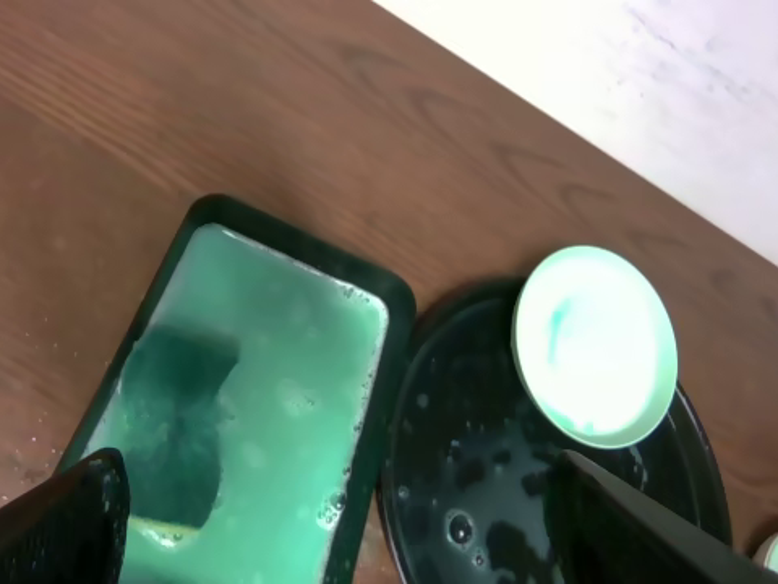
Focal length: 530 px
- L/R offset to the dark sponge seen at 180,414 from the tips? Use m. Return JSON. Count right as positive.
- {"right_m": -0.104}
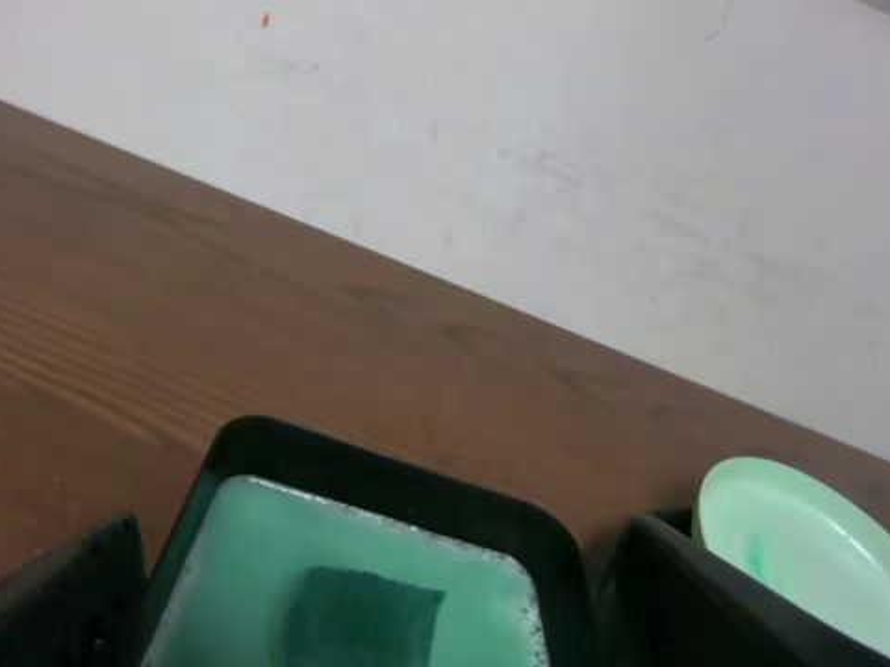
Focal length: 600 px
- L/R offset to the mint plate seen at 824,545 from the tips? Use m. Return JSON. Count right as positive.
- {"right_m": 0.303}
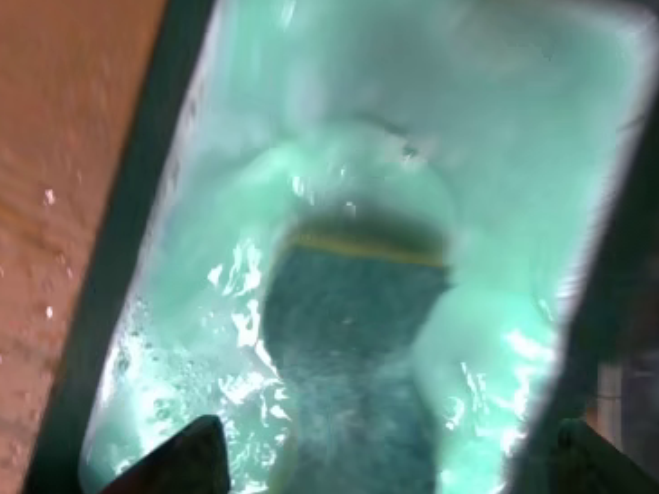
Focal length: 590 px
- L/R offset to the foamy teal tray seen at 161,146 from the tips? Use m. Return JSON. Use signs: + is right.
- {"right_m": -0.086}
